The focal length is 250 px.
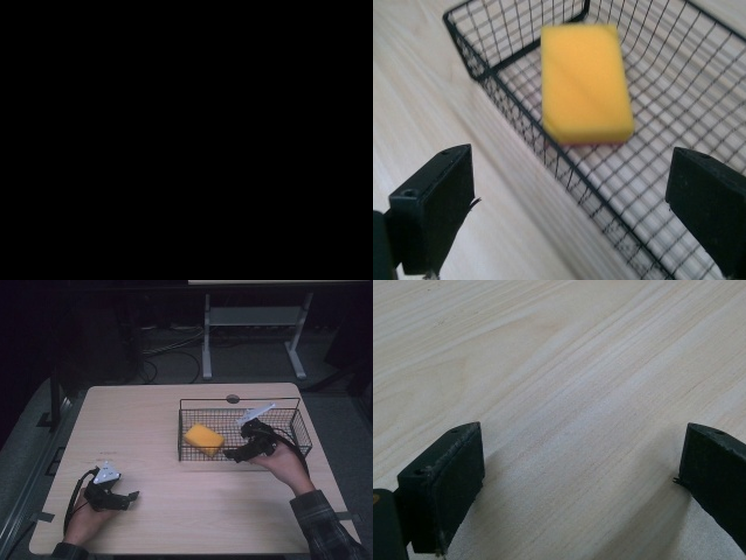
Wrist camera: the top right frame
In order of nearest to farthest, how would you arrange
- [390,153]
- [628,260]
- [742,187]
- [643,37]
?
[742,187]
[628,260]
[390,153]
[643,37]

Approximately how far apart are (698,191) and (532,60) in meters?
0.21

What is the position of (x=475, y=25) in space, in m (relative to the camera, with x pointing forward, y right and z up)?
(0.270, -0.092, 0.126)

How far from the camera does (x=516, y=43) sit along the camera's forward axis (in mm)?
260

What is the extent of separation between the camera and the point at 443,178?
0.230 ft

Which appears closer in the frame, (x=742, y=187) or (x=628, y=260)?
(x=742, y=187)

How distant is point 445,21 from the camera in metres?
0.17

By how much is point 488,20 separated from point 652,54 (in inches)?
6.94

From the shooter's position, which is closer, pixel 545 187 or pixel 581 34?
pixel 545 187

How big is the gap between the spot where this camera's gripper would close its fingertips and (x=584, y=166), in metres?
0.10

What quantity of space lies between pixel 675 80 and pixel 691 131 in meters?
0.05

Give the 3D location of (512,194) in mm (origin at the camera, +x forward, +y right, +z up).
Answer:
(200, -38, -43)

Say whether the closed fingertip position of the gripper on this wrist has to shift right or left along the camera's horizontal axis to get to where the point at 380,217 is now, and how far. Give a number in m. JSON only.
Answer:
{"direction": "left", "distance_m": 0.045}

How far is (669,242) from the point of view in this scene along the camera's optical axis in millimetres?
189

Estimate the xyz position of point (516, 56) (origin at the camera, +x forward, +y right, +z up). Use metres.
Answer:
(0.252, -0.043, 0.084)

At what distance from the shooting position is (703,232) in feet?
0.26

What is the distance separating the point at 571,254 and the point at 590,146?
0.09 metres

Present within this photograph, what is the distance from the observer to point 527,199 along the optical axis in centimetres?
19.9

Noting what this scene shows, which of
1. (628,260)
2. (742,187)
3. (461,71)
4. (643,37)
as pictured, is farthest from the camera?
(643,37)

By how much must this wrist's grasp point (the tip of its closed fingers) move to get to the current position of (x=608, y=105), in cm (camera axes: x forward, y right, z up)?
(8.4, 3.5, 3.5)

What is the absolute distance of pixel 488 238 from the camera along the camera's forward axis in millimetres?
187

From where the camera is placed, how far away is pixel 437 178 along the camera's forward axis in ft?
0.22

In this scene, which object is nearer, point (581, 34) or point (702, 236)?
point (702, 236)

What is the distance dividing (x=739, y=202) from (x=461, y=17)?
0.29 meters

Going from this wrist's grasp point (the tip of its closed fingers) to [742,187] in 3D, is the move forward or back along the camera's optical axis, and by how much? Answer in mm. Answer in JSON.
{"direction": "back", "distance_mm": 44}

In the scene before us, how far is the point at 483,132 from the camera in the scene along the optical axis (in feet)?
0.72

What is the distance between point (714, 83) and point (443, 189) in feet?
0.84
